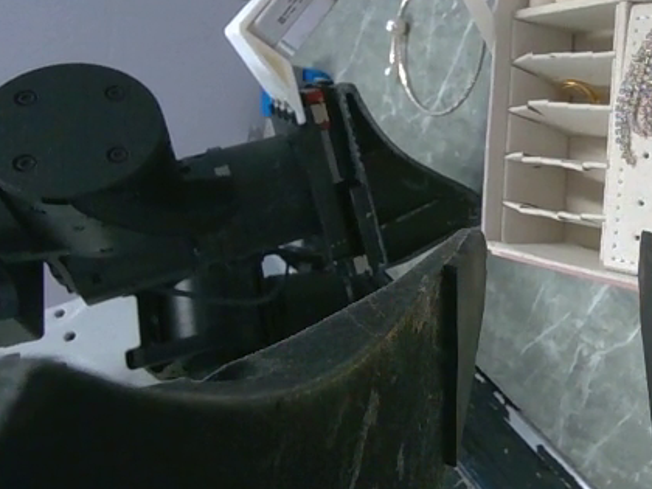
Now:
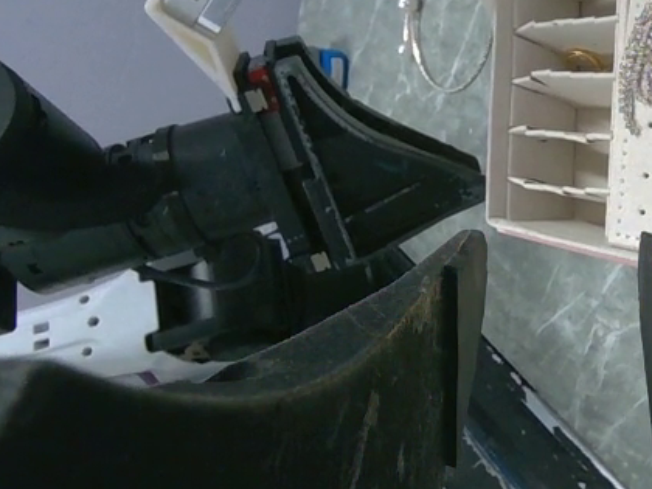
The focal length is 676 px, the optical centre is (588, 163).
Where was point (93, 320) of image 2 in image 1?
[70, 335]
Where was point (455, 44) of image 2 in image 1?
[443, 68]
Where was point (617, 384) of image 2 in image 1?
[601, 402]
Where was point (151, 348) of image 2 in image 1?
[131, 365]
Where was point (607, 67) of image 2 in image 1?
[602, 99]
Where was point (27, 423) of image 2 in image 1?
on the gripper
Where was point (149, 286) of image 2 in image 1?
[132, 301]
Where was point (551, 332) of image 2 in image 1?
[536, 352]
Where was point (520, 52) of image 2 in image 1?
[517, 81]
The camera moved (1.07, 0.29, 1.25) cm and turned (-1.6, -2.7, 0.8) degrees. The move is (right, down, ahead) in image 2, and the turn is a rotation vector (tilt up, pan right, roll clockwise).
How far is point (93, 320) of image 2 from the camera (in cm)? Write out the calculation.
Match in image 1: (70, 335)
Lens distortion: too large to triangulate
Estimated depth: about 42.0 cm
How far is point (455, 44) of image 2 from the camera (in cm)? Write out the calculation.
Match in image 1: (443, 68)
Lens distortion: small
Corrected for the turn = (443, 68) rotated by (1.6, 2.7, -0.8) degrees = (474, 51)
Disparity in x = 474 - 455 = 19 px
Pixels from centre = 474 - 588 = -114 px
Depth = (focal length * move right - pixels from centre * move ahead) / disparity = (676 * 1.07 - (-114) * 1.25) / 19 = (723.32 - (-142.5)) / 19 = 865.82 / 19 = 45.6 cm
